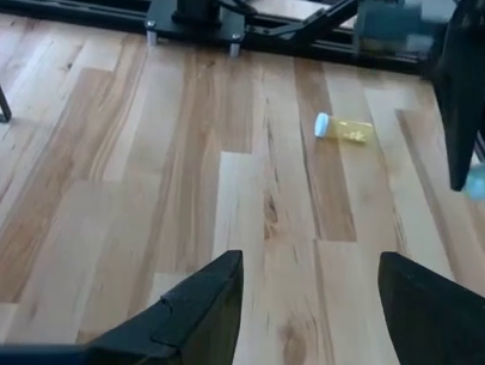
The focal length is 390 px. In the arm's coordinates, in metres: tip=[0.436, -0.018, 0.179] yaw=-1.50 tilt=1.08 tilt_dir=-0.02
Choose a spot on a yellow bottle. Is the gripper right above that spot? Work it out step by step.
Yellow bottle: at (335, 128)
Where the gripper would land: below the image
Error right in the image ≈ 0.077 m
Error up in the image ≈ 0.296 m
Image right, in the arm's axes = (cos(yaw), sin(yaw)) = (cos(-1.50), sin(-1.50)) = (0.071, -0.997)
Image up, in the arm's axes = (-sin(yaw), cos(yaw)) = (0.997, 0.071)
Move = error right * image right + error up * image up = 0.077 * (0.071, -0.997) + 0.296 * (0.997, 0.071) = (0.301, -0.056) m
Goal = tip + move = (0.436, -0.018) + (0.301, -0.056) = (0.737, -0.074) m
Distance to move = sqrt(0.301^2 + (-0.056)^2) = 0.306 m
Lined up (within 0.02 m)? 0.306 >= 0.02, so no
